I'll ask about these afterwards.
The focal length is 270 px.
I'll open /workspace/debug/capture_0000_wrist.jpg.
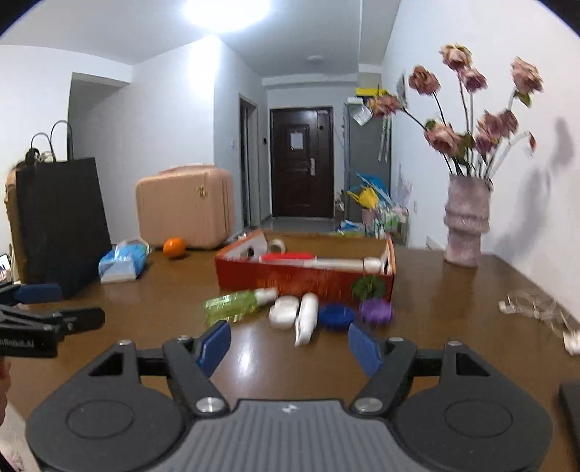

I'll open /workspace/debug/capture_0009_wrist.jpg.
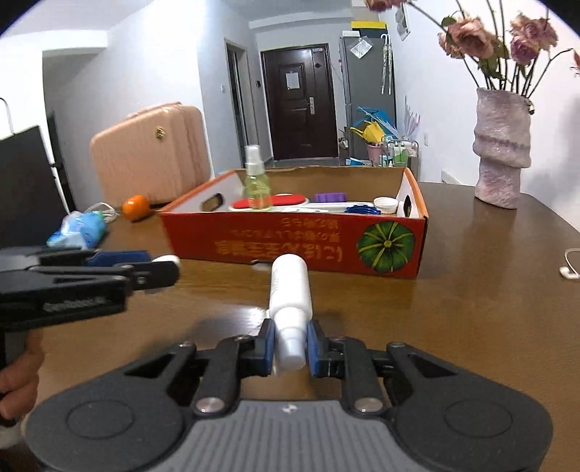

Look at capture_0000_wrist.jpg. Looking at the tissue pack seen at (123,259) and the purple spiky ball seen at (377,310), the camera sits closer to the purple spiky ball.
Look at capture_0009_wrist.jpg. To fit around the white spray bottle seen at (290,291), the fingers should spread 3 cm.
